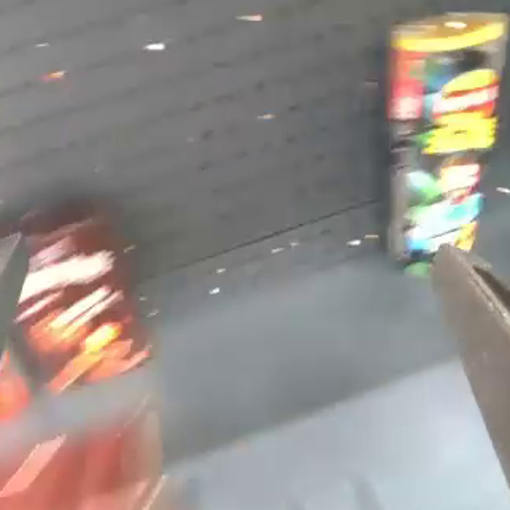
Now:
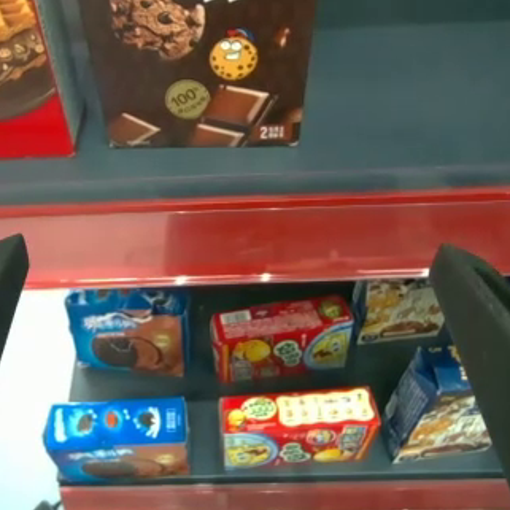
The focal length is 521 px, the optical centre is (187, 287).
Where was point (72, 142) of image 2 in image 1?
out of view
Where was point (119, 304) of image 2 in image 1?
out of view
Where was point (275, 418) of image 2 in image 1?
out of view
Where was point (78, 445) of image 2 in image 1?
out of view
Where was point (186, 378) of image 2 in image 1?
out of view
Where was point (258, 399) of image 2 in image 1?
out of view
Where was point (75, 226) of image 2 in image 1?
out of view
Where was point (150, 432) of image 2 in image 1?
out of view
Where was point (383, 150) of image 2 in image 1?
out of view
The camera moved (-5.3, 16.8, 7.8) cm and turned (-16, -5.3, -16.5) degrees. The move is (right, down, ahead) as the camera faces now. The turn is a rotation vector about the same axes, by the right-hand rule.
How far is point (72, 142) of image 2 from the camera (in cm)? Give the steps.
Match in image 1: out of view, so can't triangulate
Estimated depth ≈ 23.7 cm
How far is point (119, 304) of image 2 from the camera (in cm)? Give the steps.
Match in image 1: out of view, so can't triangulate
Estimated depth ≈ 54.9 cm
